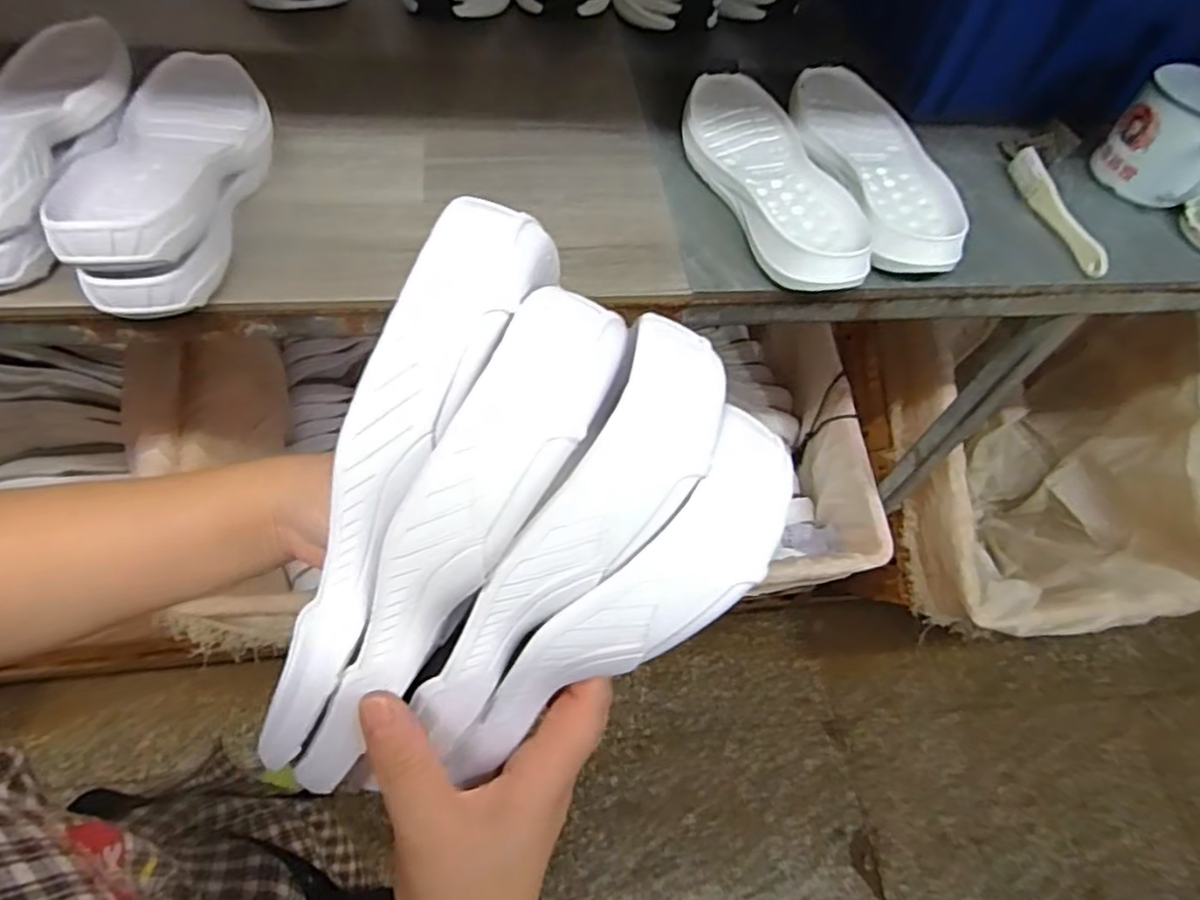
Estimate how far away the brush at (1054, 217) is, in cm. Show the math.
Edges: (1015, 154), (1101, 278)
True span across the line of sight ~ 14.2 cm
Span in the image = sqrt((1101 - 1015)**2 + (278 - 154)**2) = 151 px
Focal length ~ 700 px
Distance = focal length * true span / span in the image = 700 * 14.2 / 151 = 65.8 cm
